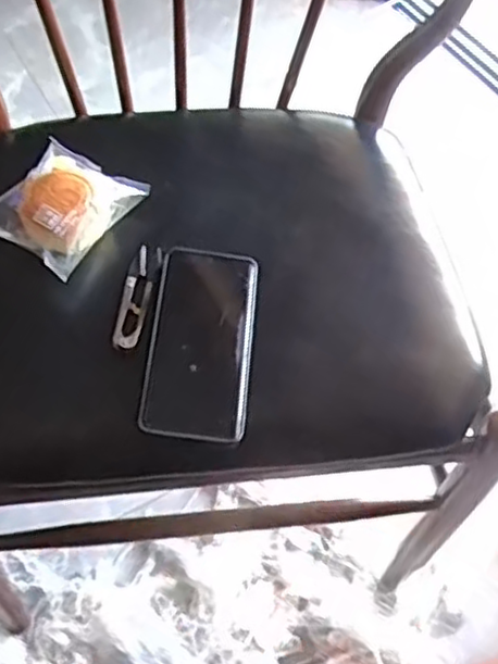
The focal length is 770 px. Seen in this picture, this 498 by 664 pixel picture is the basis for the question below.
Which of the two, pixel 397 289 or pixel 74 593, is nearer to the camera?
pixel 397 289

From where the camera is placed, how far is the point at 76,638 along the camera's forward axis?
32.54 inches

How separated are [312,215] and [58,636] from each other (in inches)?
20.62

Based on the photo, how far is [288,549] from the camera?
3.033ft

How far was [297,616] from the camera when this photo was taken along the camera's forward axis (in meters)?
0.88

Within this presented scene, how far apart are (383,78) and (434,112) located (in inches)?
18.28

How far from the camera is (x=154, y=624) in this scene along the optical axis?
33.45 inches

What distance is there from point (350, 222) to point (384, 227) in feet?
0.10

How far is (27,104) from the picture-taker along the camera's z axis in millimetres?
1326

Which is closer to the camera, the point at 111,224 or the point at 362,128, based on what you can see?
the point at 111,224

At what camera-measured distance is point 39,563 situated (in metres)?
0.90

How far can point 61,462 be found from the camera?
0.60 metres

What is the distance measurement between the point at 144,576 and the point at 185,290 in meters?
0.44

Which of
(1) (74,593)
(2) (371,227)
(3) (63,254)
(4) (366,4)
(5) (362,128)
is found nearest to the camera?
(3) (63,254)

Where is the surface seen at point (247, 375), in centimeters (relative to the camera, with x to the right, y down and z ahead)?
(-0.1, 3.2, 57.1)

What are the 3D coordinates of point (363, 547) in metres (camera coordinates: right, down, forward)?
(0.137, 0.257, 0.933)

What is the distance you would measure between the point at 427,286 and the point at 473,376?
0.08 meters

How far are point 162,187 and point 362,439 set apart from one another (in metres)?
0.27

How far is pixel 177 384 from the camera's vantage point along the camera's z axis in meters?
0.56

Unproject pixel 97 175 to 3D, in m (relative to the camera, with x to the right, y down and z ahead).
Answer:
(-0.125, -0.129, 0.623)

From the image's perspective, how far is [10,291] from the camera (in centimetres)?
68.7

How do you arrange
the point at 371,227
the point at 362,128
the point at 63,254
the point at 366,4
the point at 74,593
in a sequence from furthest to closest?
the point at 366,4
the point at 74,593
the point at 362,128
the point at 371,227
the point at 63,254

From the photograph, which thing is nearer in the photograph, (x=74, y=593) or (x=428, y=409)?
(x=428, y=409)
